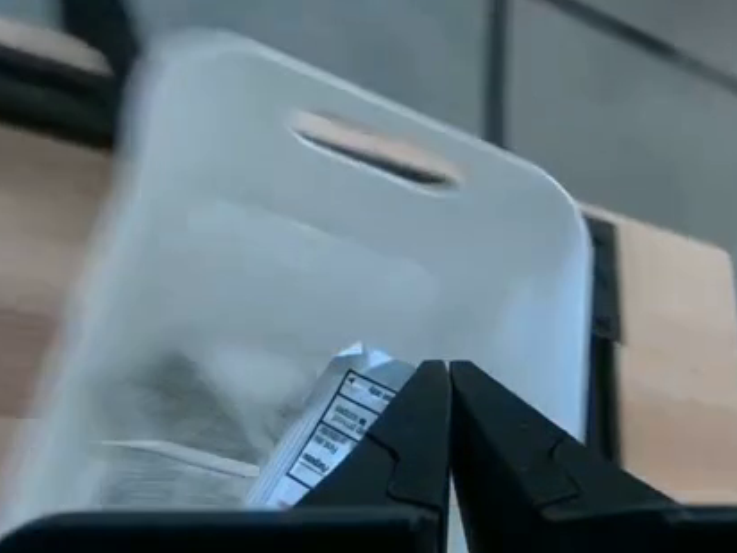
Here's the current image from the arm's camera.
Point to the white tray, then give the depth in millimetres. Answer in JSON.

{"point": [351, 229], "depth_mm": 227}

